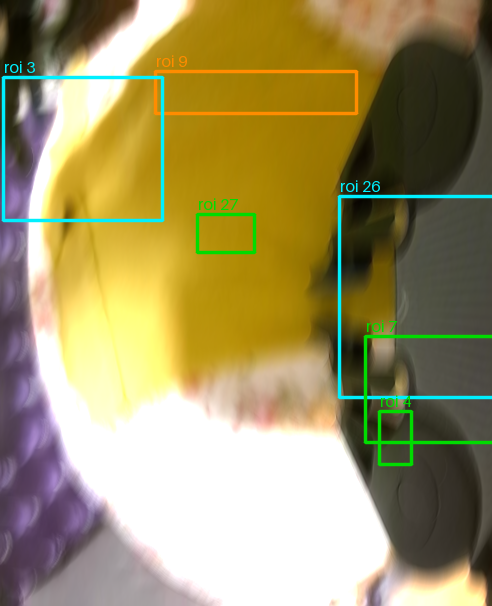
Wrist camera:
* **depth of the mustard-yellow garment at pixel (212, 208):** 7.2 inches.
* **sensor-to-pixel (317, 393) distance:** 6.2 inches.
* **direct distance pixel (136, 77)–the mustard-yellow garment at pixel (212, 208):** 9.2 inches.
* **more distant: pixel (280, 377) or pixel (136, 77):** Pixel (136, 77).
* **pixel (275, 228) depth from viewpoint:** 6.3 inches.
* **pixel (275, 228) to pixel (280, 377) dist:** 3.5 inches.
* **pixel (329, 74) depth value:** 4.9 inches.
